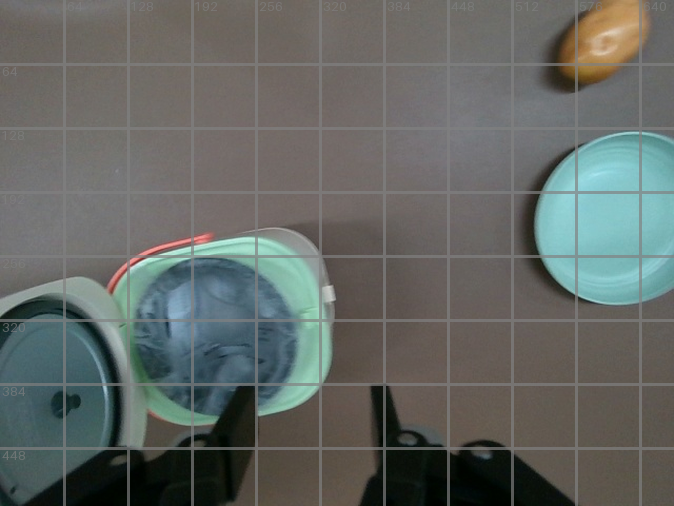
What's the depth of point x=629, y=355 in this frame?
Somewhere near 50.8 cm.

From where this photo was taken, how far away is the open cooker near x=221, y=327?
Around 33.8 cm.

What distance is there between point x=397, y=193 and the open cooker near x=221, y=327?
Approximately 26.1 cm.

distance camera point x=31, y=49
It's roughly 47.5 cm from the lens.

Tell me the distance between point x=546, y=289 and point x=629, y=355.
It comes to 14.0 cm.

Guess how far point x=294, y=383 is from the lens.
Close to 35.6 cm.

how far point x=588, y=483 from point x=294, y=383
That's roughly 45.6 cm.

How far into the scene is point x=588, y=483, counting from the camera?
Somewhere near 53.7 cm.

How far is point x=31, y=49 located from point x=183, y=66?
approx 18.3 cm

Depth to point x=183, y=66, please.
Maybe 47.3 cm.

